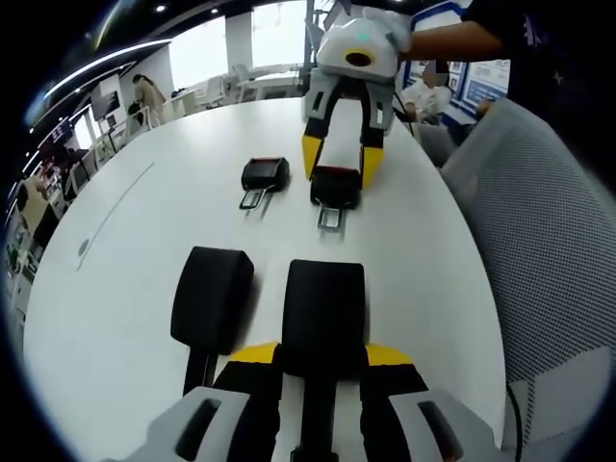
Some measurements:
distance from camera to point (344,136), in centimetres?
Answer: The camera is 33.1 centimetres from point (344,136).
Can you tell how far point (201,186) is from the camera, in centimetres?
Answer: About 24.0 centimetres.
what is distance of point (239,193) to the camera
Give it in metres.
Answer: Roughly 0.226 metres from the viewpoint.
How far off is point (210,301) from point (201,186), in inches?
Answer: Around 7.5 inches, point to point.
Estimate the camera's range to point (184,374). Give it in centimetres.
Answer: I'd estimate 10.7 centimetres.
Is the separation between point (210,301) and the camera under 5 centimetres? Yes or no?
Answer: No
